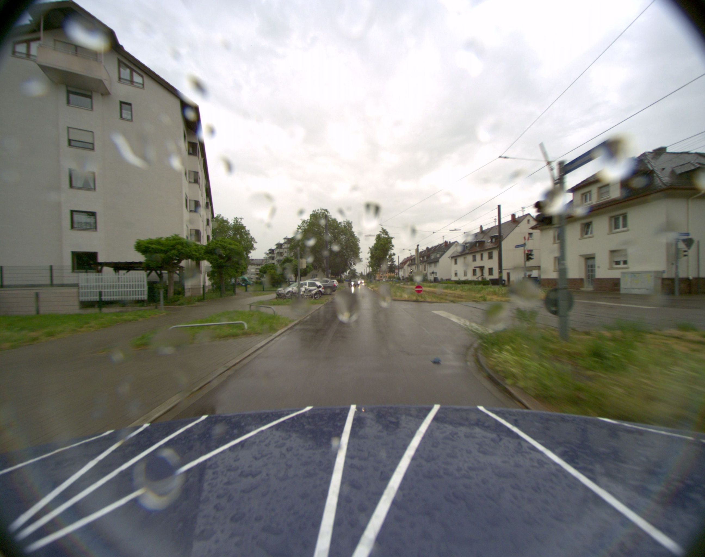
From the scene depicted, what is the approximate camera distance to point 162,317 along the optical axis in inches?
427

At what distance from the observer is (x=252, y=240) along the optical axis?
75.3 meters

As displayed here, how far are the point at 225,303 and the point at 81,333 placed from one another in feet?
29.5

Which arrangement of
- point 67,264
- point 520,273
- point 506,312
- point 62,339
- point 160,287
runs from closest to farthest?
point 62,339 → point 506,312 → point 160,287 → point 67,264 → point 520,273

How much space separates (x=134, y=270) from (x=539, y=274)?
4039 centimetres

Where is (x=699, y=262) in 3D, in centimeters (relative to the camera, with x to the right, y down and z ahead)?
(2282, -123, 1637)

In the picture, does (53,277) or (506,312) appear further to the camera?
(53,277)

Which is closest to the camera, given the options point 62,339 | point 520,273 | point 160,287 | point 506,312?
point 62,339

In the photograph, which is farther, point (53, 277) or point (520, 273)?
point (520, 273)

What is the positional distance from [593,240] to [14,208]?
4196 centimetres

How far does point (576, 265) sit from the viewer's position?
22768mm

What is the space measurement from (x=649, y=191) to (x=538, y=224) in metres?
20.8

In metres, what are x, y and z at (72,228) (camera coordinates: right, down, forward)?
(-18.71, -3.52, 16.46)

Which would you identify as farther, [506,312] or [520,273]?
[520,273]

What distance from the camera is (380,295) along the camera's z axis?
22891 millimetres

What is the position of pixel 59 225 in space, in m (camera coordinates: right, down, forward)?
(-19.44, -3.64, 16.32)

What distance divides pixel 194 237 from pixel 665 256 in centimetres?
3622

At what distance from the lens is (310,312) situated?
12.9 metres

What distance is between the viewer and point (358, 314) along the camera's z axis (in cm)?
1156

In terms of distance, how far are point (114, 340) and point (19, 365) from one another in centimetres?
201

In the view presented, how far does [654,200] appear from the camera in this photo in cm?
1665

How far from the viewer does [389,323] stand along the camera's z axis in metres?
9.14

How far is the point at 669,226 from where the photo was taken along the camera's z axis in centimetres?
1618
